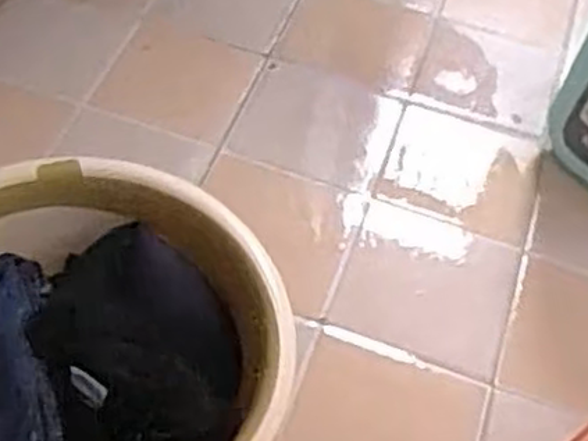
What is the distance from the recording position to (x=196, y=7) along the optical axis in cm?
103.6

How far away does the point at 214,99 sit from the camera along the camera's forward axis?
0.94m

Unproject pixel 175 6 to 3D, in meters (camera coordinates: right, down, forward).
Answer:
(-0.131, -0.237, 1.033)

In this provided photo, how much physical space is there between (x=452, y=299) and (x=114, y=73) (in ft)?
1.34

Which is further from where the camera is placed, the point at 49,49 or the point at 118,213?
the point at 49,49

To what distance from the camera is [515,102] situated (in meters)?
1.03

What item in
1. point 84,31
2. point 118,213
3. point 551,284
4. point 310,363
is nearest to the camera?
point 118,213

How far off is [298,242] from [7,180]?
11.27 inches

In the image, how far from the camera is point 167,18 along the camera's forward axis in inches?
40.13

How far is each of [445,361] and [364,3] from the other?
460 mm

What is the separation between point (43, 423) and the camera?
24.76 inches

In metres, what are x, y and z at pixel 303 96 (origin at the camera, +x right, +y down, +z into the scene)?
(0.010, -0.129, 0.985)

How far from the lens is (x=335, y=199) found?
0.92 metres

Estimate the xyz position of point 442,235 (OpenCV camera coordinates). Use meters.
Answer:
(0.140, 0.014, 0.913)

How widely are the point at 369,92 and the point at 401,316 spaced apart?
0.27m

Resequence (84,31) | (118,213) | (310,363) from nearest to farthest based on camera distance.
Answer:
(118,213), (310,363), (84,31)

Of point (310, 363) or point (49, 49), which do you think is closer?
point (310, 363)

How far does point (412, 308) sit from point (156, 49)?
0.38m

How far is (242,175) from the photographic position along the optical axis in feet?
3.04

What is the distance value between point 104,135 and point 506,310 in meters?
0.41

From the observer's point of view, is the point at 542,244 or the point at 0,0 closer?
the point at 542,244

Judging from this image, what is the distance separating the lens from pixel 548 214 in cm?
95.9

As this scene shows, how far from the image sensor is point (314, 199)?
91.9cm
